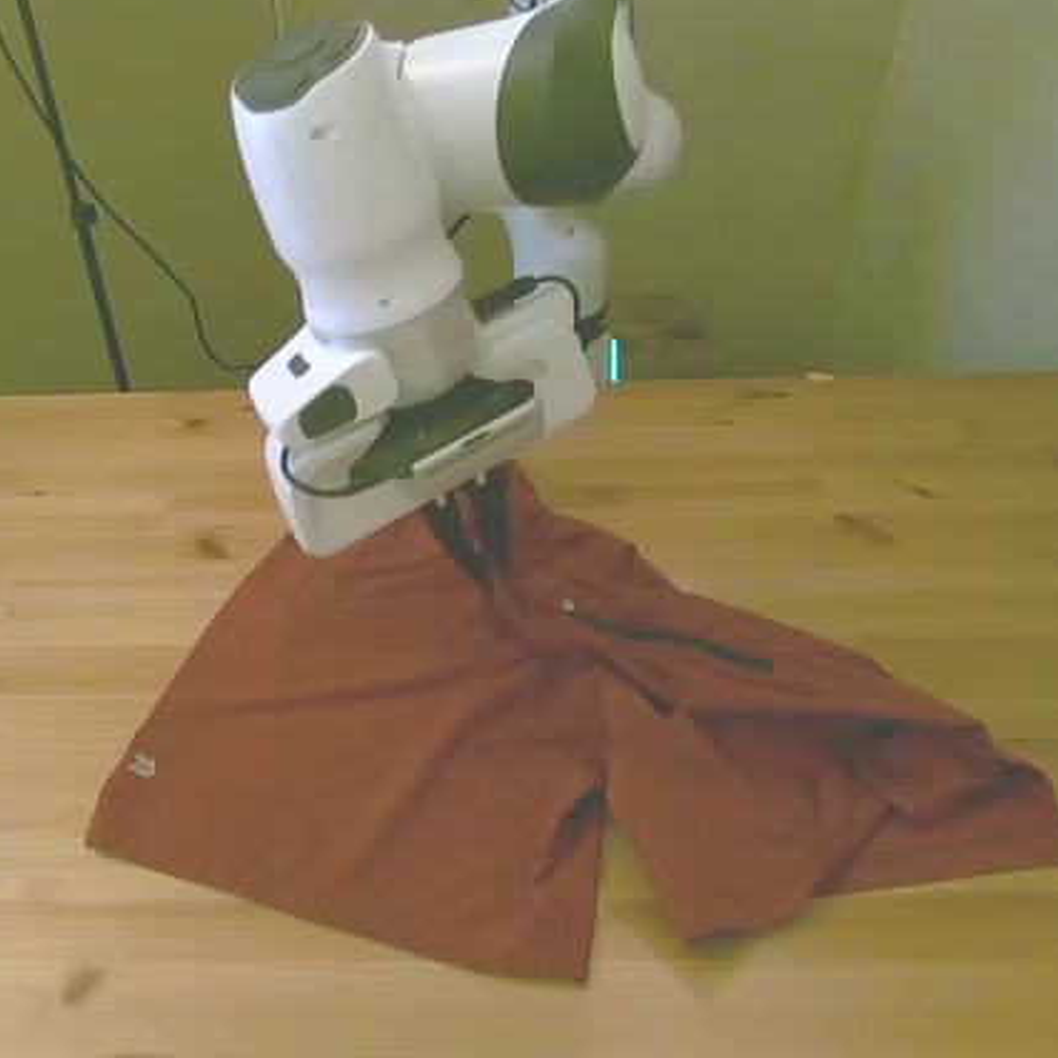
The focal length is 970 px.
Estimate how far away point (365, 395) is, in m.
0.504
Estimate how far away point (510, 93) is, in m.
0.472
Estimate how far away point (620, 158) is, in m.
0.489
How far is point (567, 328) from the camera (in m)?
0.560
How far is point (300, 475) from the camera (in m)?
0.522
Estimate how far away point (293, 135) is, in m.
0.434
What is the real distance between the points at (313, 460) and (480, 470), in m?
0.115
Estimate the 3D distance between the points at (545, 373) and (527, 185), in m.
0.115
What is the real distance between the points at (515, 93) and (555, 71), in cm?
2.2
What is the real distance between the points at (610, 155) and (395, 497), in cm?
21.9
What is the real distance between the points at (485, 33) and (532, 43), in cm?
3.3
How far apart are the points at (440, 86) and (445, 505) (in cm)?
23.7
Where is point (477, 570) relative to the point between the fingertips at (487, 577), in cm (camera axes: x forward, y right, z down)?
-2.2, -0.8, -0.7
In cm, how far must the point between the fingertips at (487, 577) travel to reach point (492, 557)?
2.6
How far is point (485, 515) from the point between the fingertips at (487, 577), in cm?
5.9
